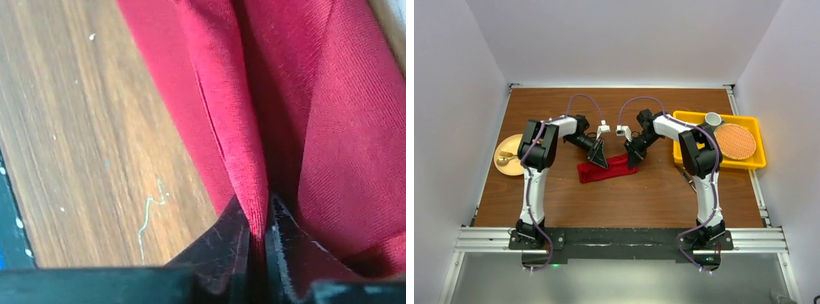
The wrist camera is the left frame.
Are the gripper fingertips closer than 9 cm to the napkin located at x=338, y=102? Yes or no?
yes

